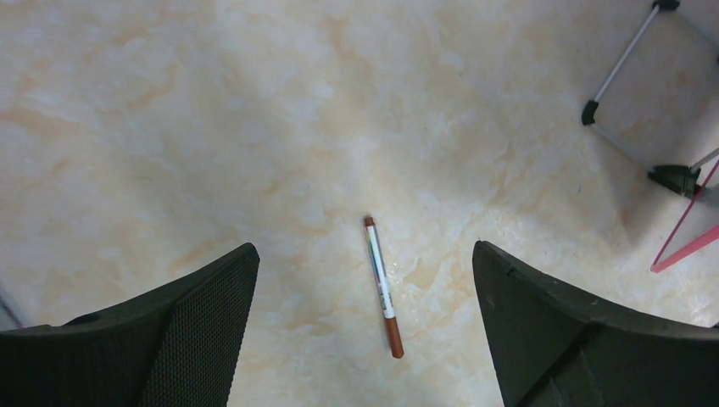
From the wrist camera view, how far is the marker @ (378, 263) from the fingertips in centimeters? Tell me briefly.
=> About 21.5 cm straight-line.
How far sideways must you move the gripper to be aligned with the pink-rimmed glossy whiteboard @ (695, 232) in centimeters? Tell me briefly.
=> For the pink-rimmed glossy whiteboard @ (695, 232): 32.7 cm right.
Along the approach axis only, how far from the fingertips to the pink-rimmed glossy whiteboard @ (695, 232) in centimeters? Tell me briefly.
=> Roughly 12.8 cm.
